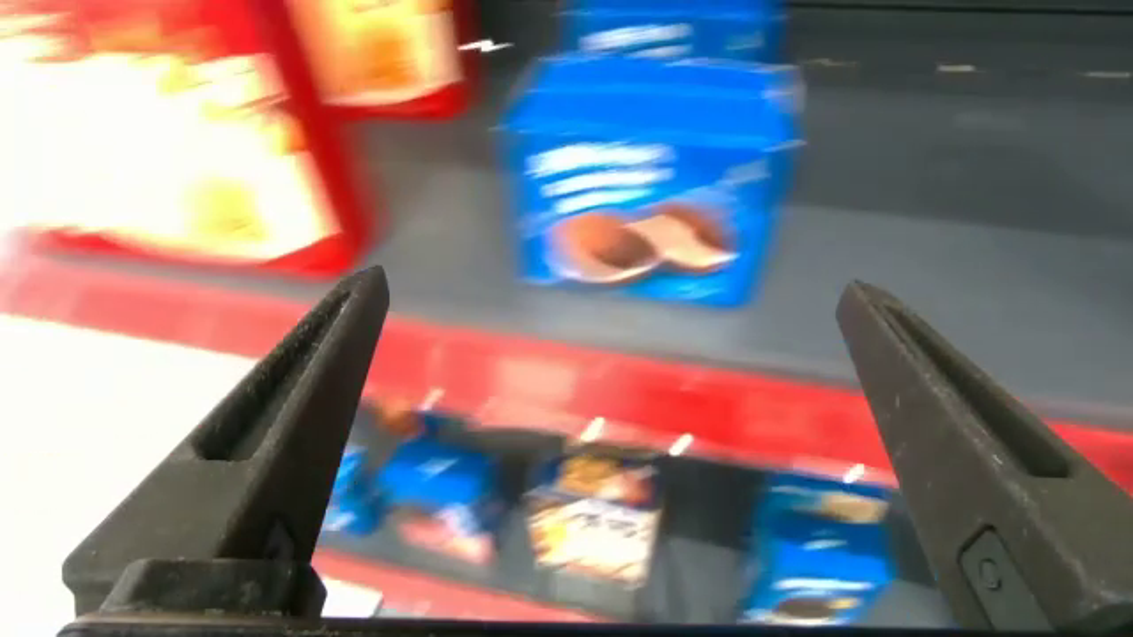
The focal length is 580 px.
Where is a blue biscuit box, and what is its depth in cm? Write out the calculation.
Pixel: (650, 142)
Edges: (511, 171), (785, 188)
Size in the image = sqrt((785 - 511)^2 + (188 - 171)^2) = 275 px
True size ≈ 11.7 cm
Depth = focal length * true size / size in the image = 580 * 11.7 / 275 = 24.7 cm
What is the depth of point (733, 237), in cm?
26.0
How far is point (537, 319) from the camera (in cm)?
28.9
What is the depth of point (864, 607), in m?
0.50
